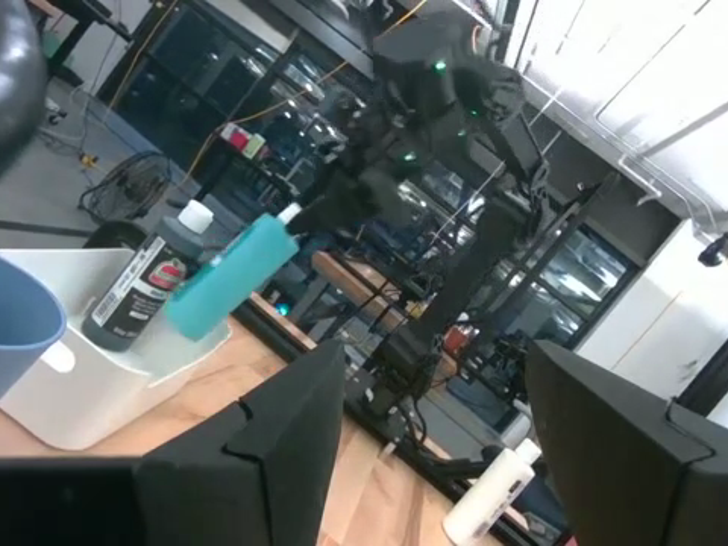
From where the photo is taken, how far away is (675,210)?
428.5 cm

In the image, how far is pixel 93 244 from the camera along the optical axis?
682 mm

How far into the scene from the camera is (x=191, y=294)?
0.471m

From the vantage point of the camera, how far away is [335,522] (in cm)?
49.7

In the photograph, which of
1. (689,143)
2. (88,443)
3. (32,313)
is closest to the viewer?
(32,313)

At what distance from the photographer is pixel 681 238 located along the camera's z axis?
14.012 feet

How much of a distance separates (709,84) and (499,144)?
343.0cm

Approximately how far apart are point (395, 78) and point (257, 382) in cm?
42.0

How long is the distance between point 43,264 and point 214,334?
0.541 feet

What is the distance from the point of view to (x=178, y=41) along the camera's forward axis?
4687 millimetres

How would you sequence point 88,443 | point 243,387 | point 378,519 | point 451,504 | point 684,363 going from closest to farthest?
point 88,443 → point 378,519 → point 243,387 → point 451,504 → point 684,363

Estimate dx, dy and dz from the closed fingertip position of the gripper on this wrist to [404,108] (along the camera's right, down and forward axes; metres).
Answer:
(0.020, -0.173, 0.348)

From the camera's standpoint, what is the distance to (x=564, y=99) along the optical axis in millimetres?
4299

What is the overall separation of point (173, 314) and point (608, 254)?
4.615m

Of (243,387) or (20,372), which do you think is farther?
(243,387)

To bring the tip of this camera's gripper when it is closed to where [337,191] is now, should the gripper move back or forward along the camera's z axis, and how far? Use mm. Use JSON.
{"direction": "forward", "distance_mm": 365}

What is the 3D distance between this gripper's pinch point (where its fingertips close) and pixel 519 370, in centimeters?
231.6

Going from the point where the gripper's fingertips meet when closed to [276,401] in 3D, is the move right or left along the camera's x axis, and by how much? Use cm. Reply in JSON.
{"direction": "left", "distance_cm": 3.1}

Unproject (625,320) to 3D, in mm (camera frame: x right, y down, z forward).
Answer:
(2380, 434, 4287)

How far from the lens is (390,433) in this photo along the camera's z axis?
29.61 inches

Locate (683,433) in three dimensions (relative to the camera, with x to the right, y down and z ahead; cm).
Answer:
(4.3, 2.2, 6.3)

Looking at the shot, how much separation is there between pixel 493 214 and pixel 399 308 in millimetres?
1326

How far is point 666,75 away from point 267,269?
376.3cm

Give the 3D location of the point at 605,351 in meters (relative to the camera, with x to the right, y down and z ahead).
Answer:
(2.199, 0.709, 4.297)

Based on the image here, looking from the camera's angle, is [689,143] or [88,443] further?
[689,143]

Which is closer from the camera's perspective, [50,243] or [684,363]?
[50,243]

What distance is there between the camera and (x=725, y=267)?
4.180 metres
